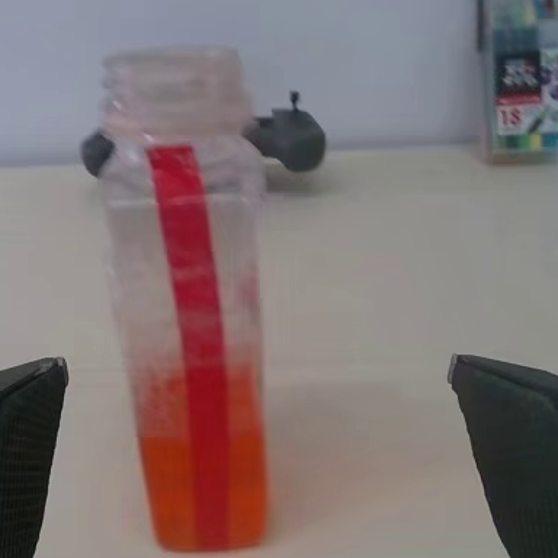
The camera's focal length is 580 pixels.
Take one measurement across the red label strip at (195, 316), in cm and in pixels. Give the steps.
True span ≈ 13.5 cm
Opposite edges: (173, 147), (225, 547)
Span in the image = sqrt((225 - 173)^2 + (547 - 147)^2) = 403 px
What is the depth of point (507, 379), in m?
0.08
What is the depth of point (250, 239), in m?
0.16
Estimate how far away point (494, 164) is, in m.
0.55
